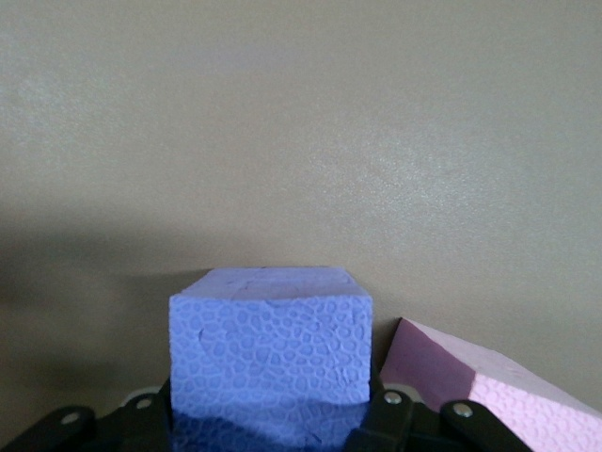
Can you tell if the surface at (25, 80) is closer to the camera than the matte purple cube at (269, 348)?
Nope
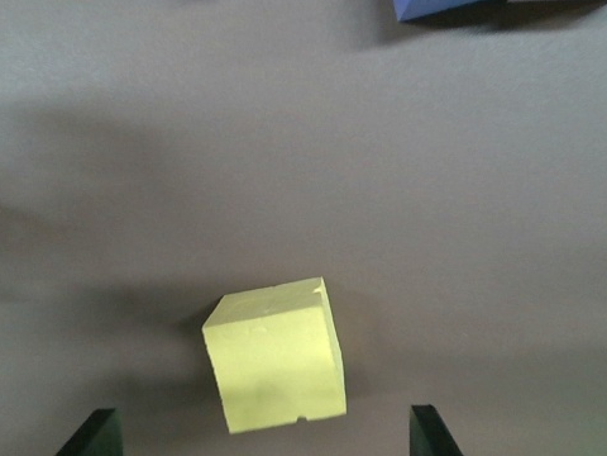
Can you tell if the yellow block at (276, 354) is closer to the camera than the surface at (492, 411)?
Yep
